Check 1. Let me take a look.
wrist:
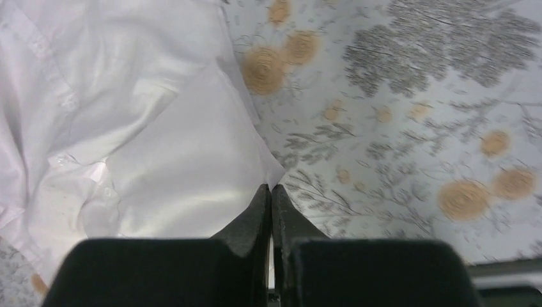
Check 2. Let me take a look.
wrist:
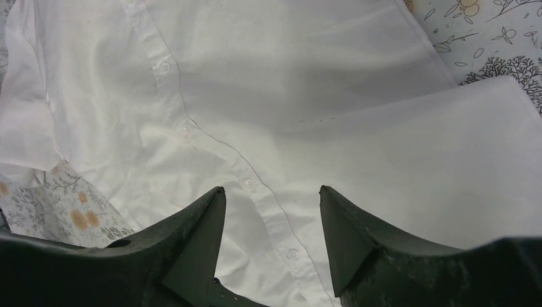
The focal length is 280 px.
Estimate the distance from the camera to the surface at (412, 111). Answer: Around 0.213 m.
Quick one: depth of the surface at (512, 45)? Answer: Around 0.189 m.
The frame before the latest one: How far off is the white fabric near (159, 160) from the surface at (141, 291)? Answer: Around 0.292 m.
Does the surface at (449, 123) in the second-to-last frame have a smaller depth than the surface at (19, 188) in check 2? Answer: Yes.
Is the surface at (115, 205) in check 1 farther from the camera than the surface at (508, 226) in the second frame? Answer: Yes.
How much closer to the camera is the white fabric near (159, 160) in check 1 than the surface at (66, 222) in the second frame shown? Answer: 0.189 m.
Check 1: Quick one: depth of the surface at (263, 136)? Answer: Around 0.286 m.
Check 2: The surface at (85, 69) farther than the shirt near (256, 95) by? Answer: Around 0.079 m.
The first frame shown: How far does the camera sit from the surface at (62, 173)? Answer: Around 0.347 m.
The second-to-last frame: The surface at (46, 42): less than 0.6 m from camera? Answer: Yes.
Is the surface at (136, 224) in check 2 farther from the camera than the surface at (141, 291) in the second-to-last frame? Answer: Yes.
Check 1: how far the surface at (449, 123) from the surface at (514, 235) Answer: Around 0.115 m.
